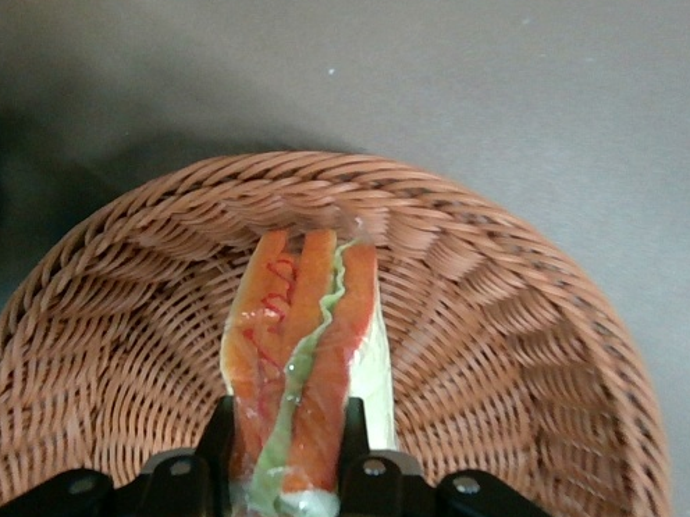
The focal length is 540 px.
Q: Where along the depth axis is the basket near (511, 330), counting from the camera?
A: 24.1 cm
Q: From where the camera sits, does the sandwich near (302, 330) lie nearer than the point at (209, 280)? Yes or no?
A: yes
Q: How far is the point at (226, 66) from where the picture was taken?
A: 24.6 cm
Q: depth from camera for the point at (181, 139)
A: 25.3 cm
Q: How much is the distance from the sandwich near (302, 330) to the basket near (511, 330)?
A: 12.0 cm
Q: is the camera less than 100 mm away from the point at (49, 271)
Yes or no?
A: no
